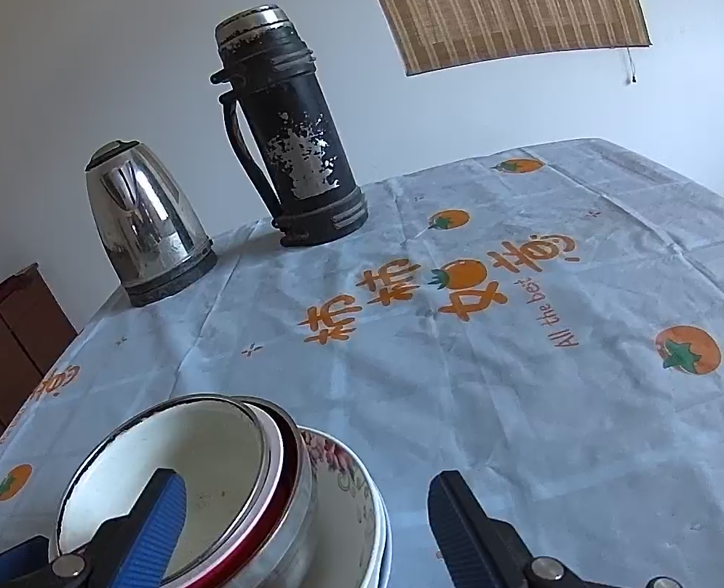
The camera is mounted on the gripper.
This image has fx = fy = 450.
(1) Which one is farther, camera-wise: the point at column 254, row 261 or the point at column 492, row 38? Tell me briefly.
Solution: The point at column 492, row 38 is the farther one.
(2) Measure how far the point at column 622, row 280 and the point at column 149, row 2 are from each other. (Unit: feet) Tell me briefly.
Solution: Looks like 6.6 ft.
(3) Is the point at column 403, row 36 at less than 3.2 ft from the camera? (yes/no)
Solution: no
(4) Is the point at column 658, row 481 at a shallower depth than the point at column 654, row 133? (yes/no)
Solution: yes
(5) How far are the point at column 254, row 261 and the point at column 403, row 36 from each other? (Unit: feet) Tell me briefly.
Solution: I'd say 4.8 ft.
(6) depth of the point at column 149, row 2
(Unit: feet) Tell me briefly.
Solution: It's roughly 4.8 ft from the lens.
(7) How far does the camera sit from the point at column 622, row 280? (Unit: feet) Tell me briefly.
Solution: 1.1 ft or so.
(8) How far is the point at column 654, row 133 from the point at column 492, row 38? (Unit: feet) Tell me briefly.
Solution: About 2.9 ft apart.
